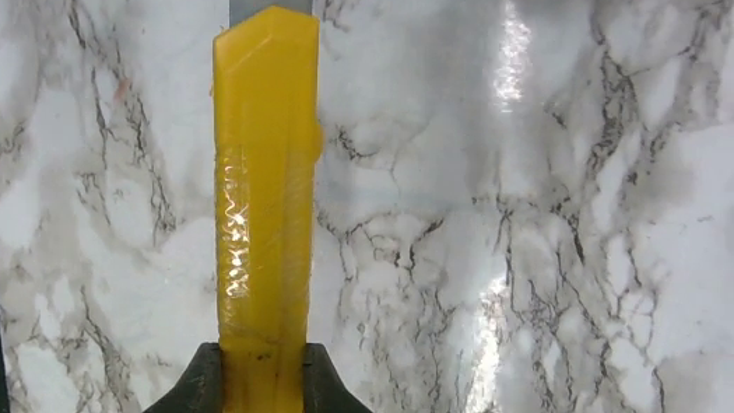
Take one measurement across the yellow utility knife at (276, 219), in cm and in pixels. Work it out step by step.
Physical size ≈ 2.2 cm
Endpoints: (217, 220), (312, 219)
Size in the image = √((312 − 217)² + (220 − 219)²) = 95 px
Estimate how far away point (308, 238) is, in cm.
13.2
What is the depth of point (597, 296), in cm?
22.7
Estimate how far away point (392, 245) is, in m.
0.25
